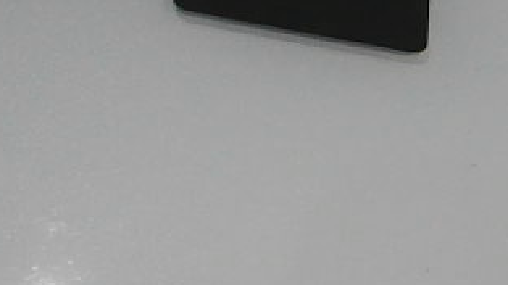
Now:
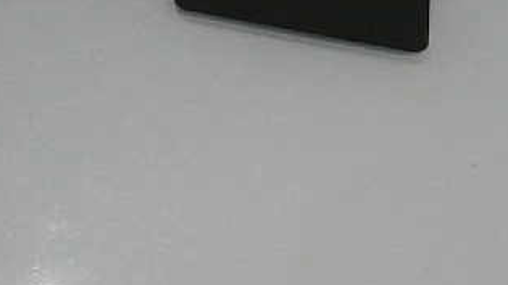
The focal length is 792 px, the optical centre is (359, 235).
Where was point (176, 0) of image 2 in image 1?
[175, 1]
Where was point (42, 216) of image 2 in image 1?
[41, 217]
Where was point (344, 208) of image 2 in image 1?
[344, 208]
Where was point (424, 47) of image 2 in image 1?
[424, 47]
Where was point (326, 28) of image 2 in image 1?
[326, 28]
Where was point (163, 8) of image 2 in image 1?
[162, 9]
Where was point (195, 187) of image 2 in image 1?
[195, 187]
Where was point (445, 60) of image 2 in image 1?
[445, 60]
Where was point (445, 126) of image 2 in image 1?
[445, 126]
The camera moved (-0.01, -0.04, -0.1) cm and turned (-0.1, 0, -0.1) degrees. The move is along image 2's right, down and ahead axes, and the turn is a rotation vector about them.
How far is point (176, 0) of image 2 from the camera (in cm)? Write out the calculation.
In image 1: (175, 1)
Lens distortion: small
Corrected for the turn = (175, 1) rotated by (0.1, 0, 0.1) degrees = (175, -1)
Shift in x = 175 - 176 = -1 px, too small to triangulate
Depth ≈ 50.3 cm
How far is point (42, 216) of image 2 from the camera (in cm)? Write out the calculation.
In image 1: (41, 217)
Lens distortion: small
Corrected for the turn = (41, 217) rotated by (0.1, 0, 0.1) degrees = (41, 215)
Shift in x = 41 - 42 = -1 px, too small to triangulate
Depth ≈ 39.3 cm
